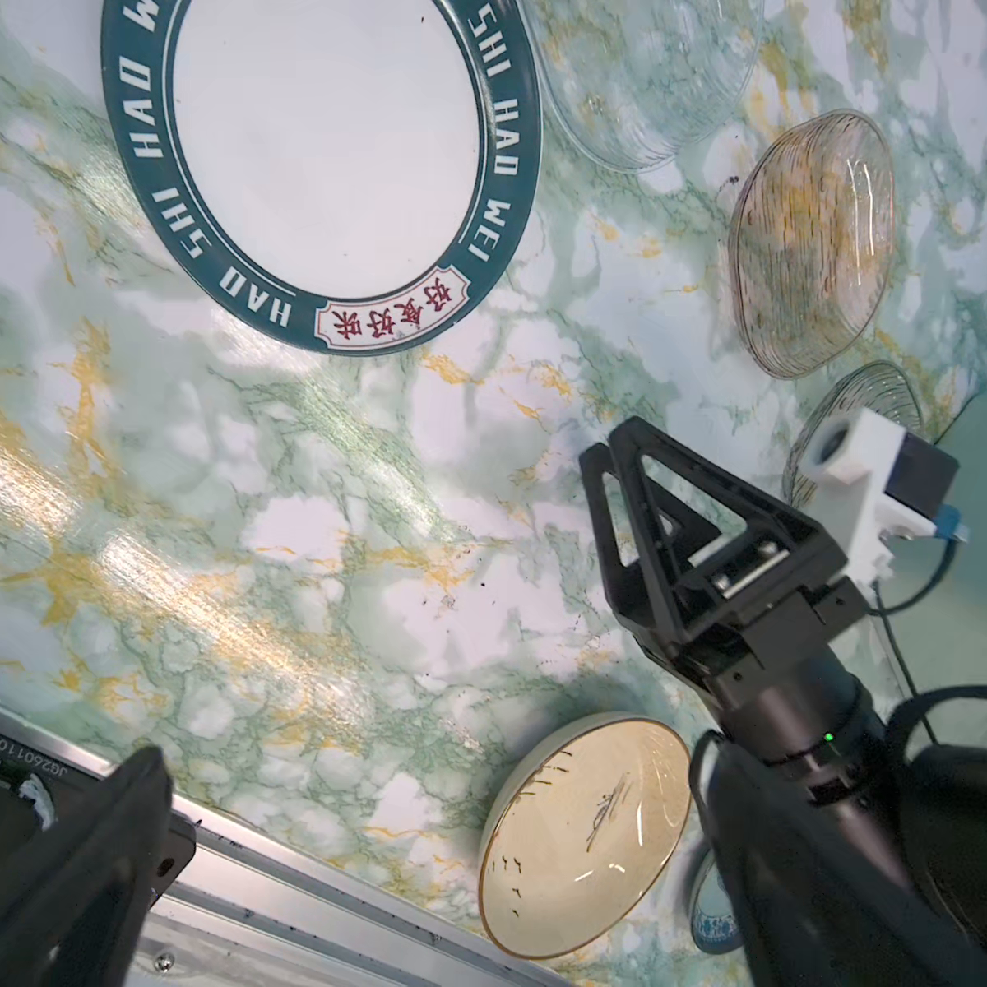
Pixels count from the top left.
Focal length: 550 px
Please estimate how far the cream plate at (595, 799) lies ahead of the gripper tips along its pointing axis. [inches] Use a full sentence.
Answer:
The axial distance from the jaws to the cream plate at (595, 799) is 7.9 in.
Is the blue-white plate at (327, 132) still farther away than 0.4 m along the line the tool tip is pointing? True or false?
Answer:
False
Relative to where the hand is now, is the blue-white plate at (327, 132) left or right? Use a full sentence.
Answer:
Measured against the claw, the blue-white plate at (327, 132) lies left.
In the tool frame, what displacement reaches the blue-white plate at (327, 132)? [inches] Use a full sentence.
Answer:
In the gripper frame, the offset from the fingertips to the blue-white plate at (327, 132) is 1.7 in left, 4.0 in up and 8.5 in forward.
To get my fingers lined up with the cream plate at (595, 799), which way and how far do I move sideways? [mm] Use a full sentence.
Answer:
Seen from the wrist camera, the cream plate at (595, 799) is offset from the fingertips by 127 mm right.
